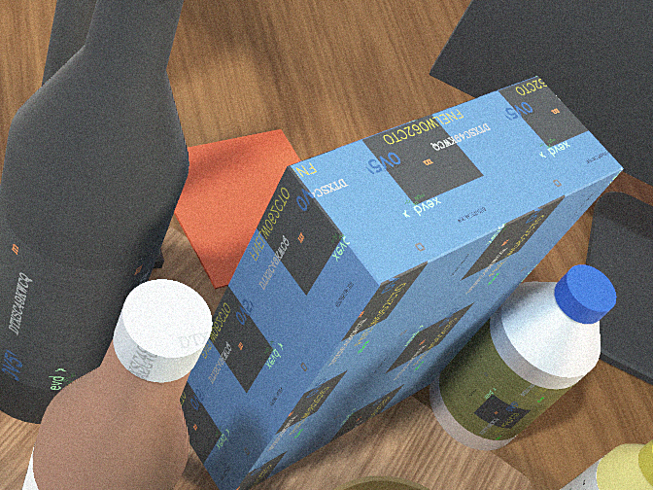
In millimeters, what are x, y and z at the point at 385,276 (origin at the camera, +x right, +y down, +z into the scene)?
(23, 12, 386)

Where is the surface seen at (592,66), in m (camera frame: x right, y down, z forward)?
(0.167, -0.112, 0.635)

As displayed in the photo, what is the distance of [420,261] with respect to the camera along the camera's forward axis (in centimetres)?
39.8

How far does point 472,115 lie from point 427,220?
0.246 feet

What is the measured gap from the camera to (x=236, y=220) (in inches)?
26.09

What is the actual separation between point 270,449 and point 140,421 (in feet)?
0.528

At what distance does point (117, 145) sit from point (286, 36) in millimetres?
434

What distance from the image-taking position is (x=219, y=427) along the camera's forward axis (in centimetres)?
52.4

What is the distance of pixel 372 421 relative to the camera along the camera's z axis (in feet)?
2.003

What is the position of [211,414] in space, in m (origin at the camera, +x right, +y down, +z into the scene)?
(-0.061, 0.090, 0.526)

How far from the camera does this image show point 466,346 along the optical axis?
601 mm

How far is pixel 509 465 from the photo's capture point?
2.058ft

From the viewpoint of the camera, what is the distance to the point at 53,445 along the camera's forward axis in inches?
14.83

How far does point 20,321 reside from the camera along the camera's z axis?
0.461 m

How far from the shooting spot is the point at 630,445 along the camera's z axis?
22.33 inches

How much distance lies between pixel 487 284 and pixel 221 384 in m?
0.143

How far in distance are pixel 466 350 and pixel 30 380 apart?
0.253 m

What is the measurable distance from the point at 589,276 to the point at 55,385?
0.944 ft
